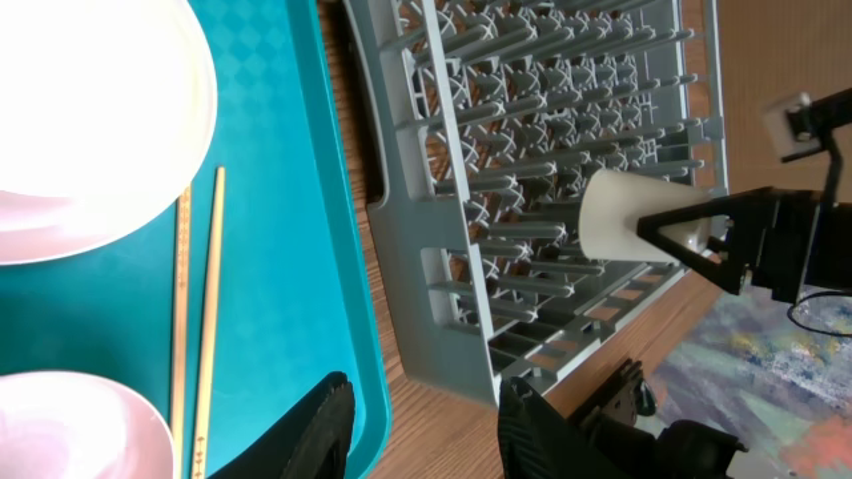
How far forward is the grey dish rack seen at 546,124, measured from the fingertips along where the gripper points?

roughly 0.398 metres

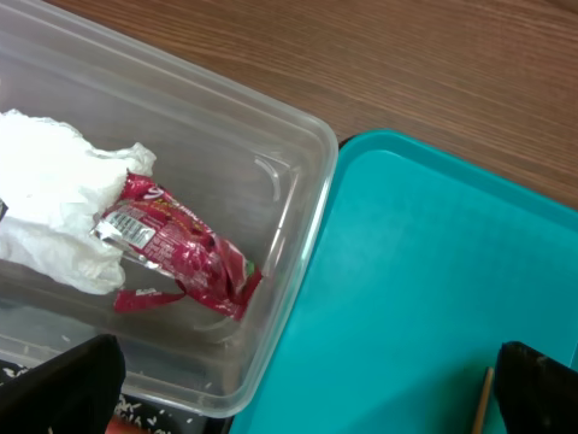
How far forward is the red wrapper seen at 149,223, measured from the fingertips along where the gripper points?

roughly 0.152 metres

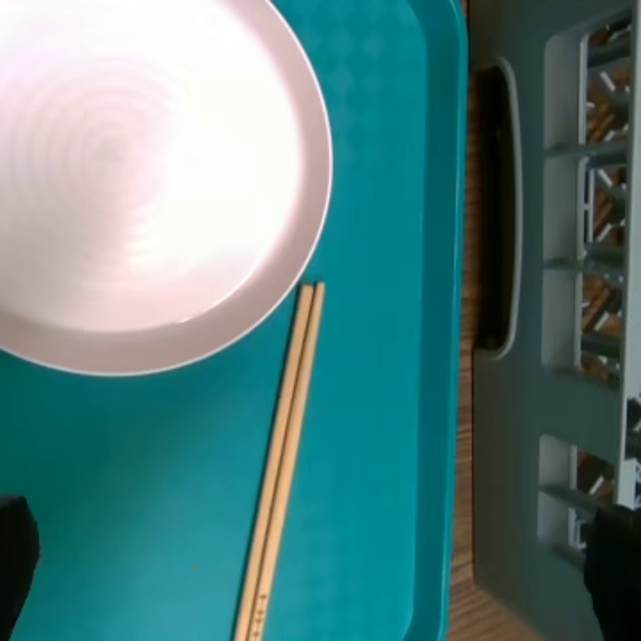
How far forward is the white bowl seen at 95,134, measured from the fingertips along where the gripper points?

roughly 0.189 metres

